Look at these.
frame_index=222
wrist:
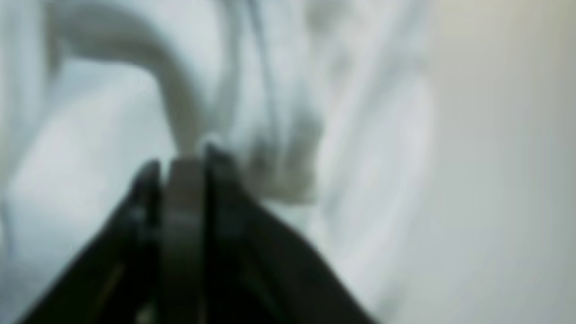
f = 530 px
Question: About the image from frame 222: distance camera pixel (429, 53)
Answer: 236 mm.

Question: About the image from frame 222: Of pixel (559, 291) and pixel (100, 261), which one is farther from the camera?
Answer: Pixel (559, 291).

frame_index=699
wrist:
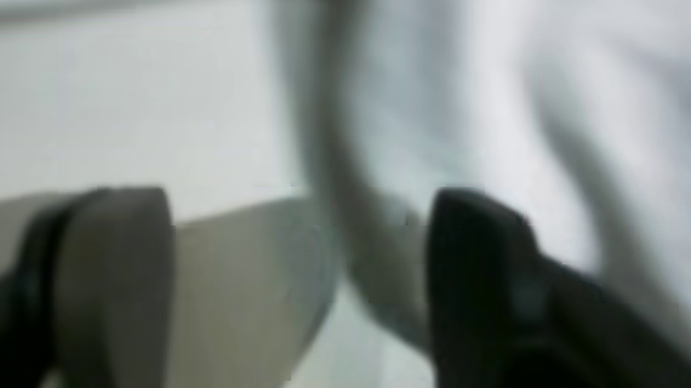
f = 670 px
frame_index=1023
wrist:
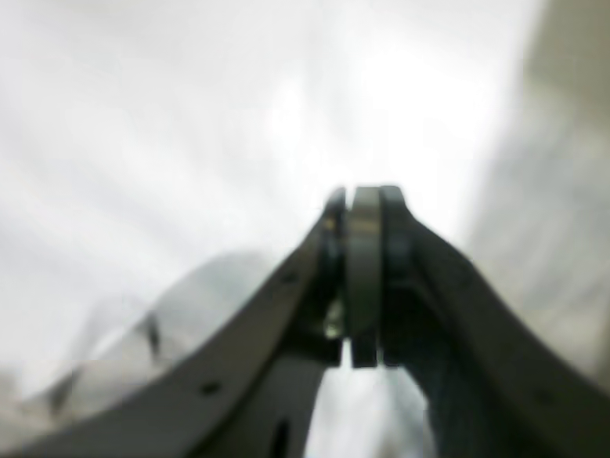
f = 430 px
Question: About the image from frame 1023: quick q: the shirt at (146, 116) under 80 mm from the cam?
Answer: No.

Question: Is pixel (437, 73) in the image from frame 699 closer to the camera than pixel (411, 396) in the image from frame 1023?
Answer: Yes.

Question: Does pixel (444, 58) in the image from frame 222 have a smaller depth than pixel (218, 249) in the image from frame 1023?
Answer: No.

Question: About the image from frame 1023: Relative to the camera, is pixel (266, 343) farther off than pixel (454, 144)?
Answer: No.

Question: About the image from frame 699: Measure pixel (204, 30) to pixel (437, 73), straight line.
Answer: 48 mm.

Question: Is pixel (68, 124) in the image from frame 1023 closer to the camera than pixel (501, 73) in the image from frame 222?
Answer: Yes.

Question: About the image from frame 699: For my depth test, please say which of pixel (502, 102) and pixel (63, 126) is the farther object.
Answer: Pixel (502, 102).

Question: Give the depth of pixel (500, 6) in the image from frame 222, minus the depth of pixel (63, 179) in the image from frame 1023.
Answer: 65 mm.

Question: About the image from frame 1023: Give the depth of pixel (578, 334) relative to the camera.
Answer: 193 mm.

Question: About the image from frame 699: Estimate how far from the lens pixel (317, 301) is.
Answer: 140 mm.

